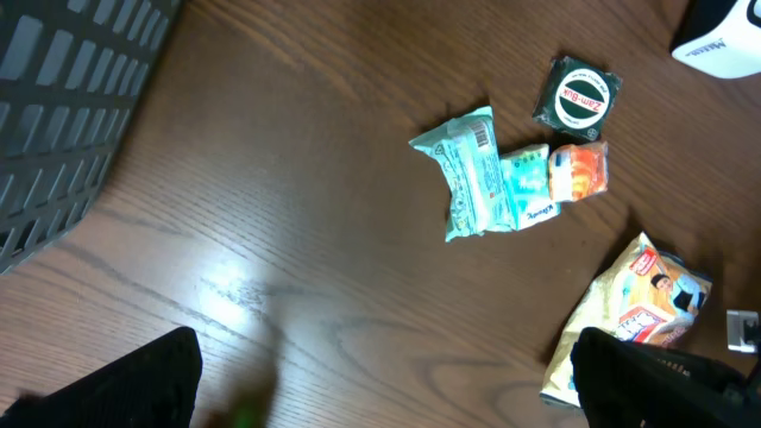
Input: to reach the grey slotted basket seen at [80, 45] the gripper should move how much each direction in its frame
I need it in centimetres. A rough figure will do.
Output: left 16 cm; up 6 cm; forward 15 cm
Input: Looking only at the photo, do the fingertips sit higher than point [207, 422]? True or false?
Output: true
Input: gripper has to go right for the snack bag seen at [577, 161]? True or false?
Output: true
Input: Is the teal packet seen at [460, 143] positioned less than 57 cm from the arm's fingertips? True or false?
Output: true
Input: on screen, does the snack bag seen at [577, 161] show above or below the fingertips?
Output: above
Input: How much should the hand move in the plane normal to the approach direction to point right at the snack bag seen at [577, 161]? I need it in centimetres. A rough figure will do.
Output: right 18 cm; down 4 cm
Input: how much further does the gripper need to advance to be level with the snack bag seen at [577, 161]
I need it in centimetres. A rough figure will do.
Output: 27 cm
